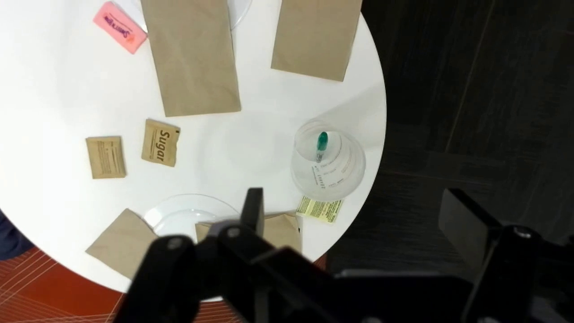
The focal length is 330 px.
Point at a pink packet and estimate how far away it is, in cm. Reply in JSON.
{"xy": [120, 27], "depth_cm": 42.5}
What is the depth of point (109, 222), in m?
0.517
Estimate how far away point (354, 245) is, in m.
1.450
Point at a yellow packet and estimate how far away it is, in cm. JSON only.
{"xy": [320, 209], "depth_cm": 53.1}
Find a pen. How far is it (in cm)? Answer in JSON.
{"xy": [321, 141], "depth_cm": 38.5}
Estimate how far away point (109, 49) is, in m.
0.434
